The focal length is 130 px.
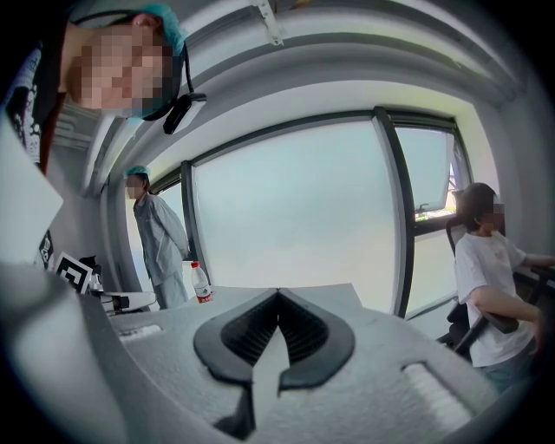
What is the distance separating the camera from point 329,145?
0.831m

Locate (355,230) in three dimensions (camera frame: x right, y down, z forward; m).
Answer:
(0.528, 0.045, 0.837)

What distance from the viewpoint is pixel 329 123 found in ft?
2.605

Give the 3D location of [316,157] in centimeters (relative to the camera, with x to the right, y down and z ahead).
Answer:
(26.4, -47.4, 85.9)

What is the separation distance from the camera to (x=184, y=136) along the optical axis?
68.3 cm

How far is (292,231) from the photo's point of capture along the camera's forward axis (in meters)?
0.935

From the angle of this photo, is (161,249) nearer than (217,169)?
Yes

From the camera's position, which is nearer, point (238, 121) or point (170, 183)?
point (238, 121)

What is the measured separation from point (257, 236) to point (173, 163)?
1.040m

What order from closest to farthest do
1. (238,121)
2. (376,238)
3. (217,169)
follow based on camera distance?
(238,121)
(376,238)
(217,169)

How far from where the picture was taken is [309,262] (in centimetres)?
92.5

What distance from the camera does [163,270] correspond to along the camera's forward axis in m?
0.752

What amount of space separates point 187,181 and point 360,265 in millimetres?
1577

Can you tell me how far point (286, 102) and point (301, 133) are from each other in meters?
0.283

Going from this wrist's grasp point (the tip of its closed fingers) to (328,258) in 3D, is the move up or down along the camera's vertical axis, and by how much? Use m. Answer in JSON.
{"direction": "down", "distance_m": 0.199}

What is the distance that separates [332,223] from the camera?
870mm

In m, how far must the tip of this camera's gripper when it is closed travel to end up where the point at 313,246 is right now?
0.850

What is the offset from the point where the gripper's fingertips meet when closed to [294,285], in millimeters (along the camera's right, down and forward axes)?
(126, 430, 857)

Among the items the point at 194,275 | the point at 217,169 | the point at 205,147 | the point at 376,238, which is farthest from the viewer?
the point at 217,169

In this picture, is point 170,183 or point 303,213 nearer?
point 303,213

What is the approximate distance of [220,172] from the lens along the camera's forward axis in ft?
3.396

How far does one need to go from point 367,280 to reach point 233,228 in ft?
3.689

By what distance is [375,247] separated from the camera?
81.1 cm

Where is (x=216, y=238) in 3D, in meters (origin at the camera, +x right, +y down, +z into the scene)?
(-0.553, 0.126, 1.089)

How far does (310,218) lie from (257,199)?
417 millimetres

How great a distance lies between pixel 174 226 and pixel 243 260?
24.06 inches

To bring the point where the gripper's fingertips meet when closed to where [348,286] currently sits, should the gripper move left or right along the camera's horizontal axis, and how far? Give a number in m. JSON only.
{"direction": "right", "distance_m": 0.319}
